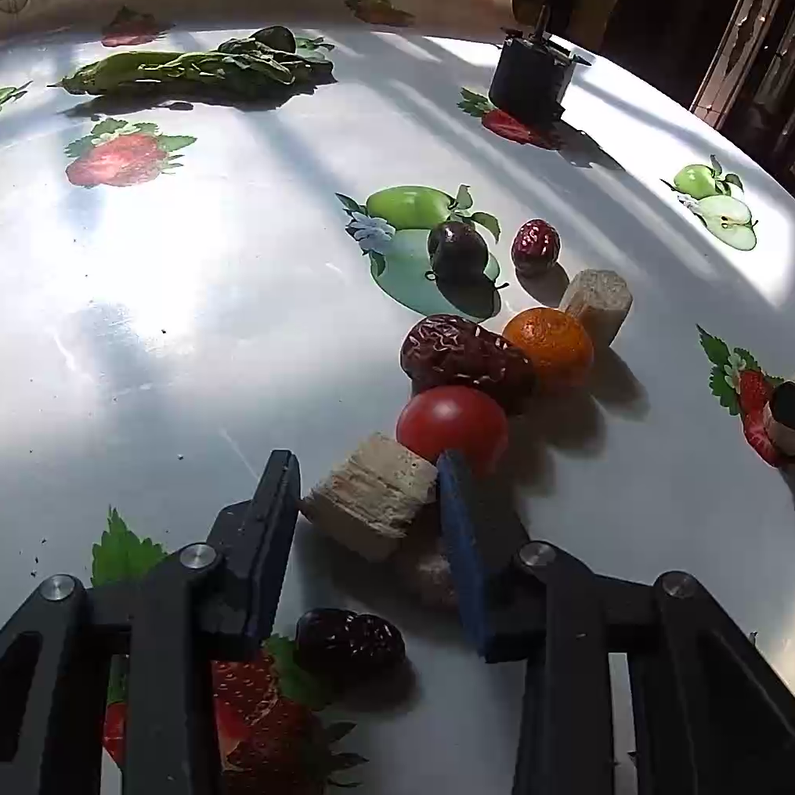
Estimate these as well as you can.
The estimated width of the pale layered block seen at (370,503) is 2 centimeters.
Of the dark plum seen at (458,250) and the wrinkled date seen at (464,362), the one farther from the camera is the dark plum.
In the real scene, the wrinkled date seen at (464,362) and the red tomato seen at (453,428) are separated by 2 centimeters, point to point.
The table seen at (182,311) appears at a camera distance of 17 centimeters.
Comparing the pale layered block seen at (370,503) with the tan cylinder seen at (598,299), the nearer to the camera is the pale layered block.
